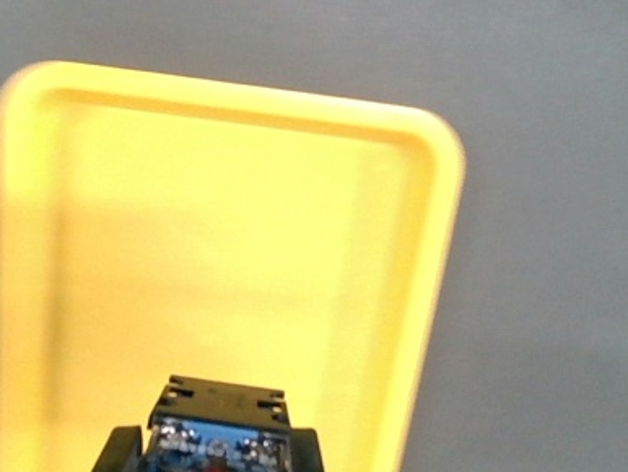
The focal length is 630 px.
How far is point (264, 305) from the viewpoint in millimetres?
410

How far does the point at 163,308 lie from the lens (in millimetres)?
401

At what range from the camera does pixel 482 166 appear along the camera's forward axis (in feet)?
1.336

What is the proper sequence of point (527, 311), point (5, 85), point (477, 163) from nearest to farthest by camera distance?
point (5, 85) → point (477, 163) → point (527, 311)

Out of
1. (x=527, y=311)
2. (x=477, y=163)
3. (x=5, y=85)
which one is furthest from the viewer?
(x=527, y=311)

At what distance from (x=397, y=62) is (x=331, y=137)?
5.9cm

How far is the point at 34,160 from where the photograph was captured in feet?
1.161

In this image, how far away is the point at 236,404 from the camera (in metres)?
0.153

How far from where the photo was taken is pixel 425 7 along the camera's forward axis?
1.245 ft

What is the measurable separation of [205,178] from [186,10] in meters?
0.098

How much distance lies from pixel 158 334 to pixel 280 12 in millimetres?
215

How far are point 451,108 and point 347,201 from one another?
0.275 ft

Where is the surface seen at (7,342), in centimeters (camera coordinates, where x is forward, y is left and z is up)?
(37.3, 19.2, -6.7)

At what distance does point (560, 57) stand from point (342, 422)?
0.271m

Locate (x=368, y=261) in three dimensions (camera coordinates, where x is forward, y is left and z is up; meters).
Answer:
(0.411, -0.034, -0.016)

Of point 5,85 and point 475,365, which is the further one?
point 475,365

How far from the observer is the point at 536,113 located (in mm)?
404

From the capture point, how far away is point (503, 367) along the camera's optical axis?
1.458 feet

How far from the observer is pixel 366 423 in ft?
1.423

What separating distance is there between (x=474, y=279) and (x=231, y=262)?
0.521 ft

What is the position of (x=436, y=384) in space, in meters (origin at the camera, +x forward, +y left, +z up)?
(0.441, -0.083, -0.102)

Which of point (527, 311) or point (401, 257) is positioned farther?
point (527, 311)
